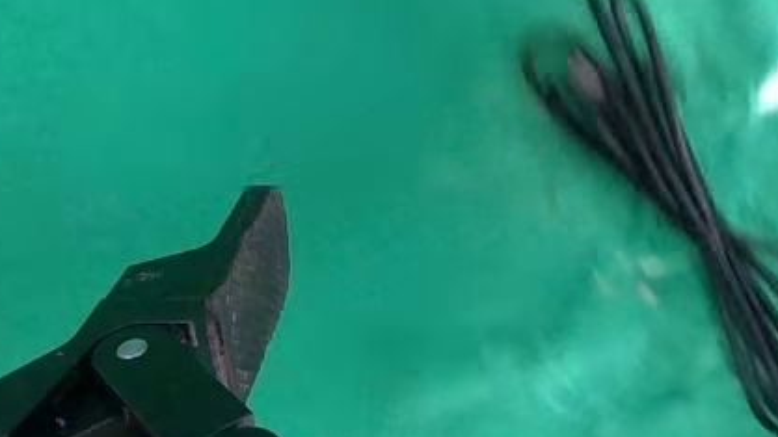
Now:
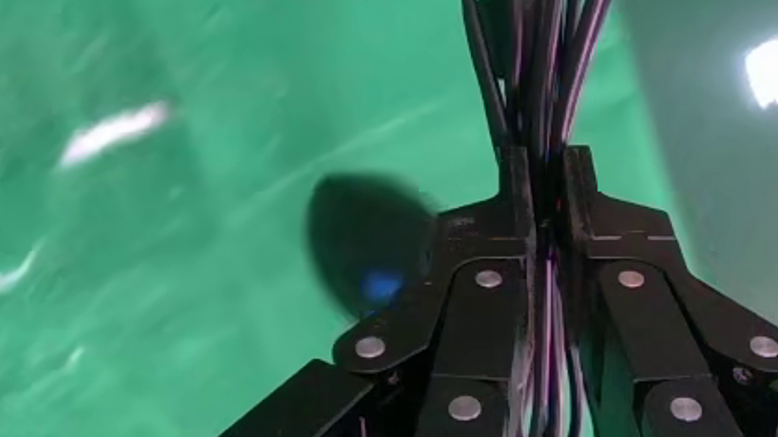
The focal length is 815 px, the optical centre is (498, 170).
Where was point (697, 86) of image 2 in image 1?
out of view
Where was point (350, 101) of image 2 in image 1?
out of view
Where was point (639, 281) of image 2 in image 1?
on the gripper
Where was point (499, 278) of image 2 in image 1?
on the gripper
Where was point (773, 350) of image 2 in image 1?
on the gripper
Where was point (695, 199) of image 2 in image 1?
out of view
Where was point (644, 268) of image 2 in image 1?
on the gripper
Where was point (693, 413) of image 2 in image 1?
on the gripper
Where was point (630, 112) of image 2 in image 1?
out of view
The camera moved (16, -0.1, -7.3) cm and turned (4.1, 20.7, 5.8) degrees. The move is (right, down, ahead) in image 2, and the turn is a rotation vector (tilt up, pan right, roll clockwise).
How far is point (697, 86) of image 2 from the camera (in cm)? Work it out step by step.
Match in image 1: out of view, so can't triangulate
Estimated depth ≈ 52.7 cm
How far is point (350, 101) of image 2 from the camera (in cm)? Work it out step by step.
Match in image 1: out of view, so can't triangulate
Estimated depth ≈ 38.0 cm
